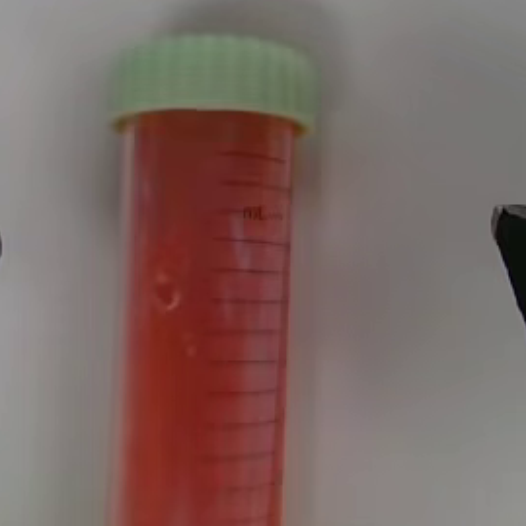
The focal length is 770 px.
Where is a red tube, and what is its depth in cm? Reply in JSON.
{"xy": [207, 341], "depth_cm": 12.3}
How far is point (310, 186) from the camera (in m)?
0.141
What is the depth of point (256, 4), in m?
0.148
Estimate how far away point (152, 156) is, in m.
0.128
